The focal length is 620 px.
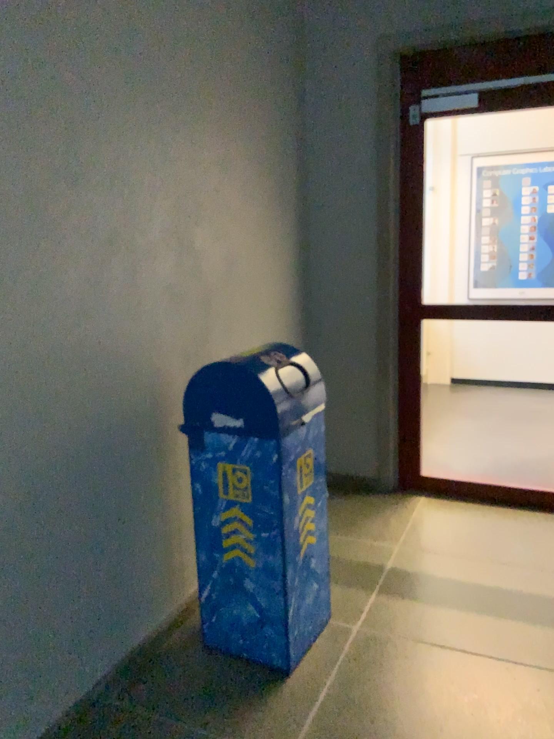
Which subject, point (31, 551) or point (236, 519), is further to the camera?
point (236, 519)

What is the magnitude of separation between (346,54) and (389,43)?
0.24m

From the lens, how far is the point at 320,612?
236 cm

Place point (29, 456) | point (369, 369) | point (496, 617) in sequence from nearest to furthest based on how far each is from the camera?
point (29, 456)
point (496, 617)
point (369, 369)

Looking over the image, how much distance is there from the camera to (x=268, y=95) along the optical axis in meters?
3.04

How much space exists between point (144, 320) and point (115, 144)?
1.95 ft

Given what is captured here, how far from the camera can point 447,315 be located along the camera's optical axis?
139 inches

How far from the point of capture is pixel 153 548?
2336 mm

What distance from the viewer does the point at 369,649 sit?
7.34 ft

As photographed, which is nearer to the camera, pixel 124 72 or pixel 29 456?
pixel 29 456

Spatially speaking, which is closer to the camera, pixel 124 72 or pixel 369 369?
pixel 124 72

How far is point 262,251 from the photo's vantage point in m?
3.06

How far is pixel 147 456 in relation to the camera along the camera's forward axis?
2287mm

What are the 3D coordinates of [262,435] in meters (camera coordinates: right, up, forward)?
(-0.04, -0.24, 2.02)

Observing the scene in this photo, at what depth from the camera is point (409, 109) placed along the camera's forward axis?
3219 mm

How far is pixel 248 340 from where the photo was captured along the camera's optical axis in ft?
9.73

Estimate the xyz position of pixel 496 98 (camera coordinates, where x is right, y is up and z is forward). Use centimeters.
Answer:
(109, 131, 308)

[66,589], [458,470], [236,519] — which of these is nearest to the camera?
[66,589]

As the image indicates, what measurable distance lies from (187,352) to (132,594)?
923 millimetres

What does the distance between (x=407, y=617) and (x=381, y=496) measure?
1203mm

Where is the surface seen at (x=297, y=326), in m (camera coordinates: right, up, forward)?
(0.12, 0.20, 3.52)

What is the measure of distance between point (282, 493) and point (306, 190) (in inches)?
79.5

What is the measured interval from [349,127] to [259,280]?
1.03 m
